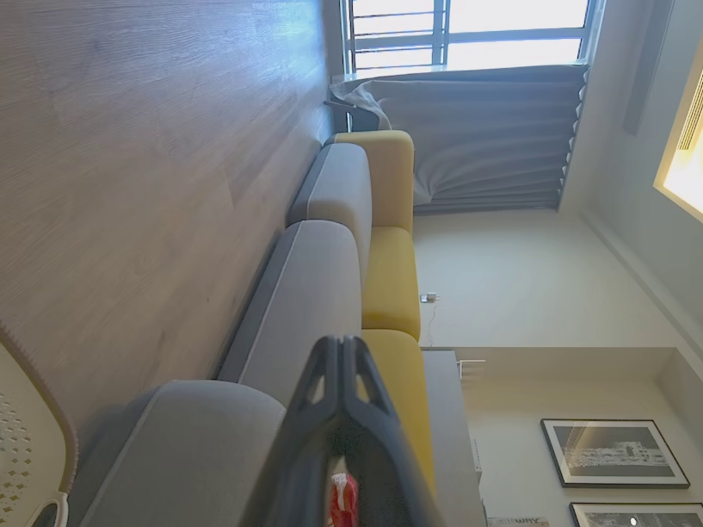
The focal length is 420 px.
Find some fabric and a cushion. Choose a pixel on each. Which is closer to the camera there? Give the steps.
Fabric: at (487, 121), depth ≈ 383.4 cm
Cushion: at (395, 350), depth ≈ 200.1 cm
Depths: 200.1 < 383.4
Closer to the camera: cushion
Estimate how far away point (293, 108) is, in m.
2.180
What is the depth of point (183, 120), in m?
1.005
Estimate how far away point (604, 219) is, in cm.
395.8
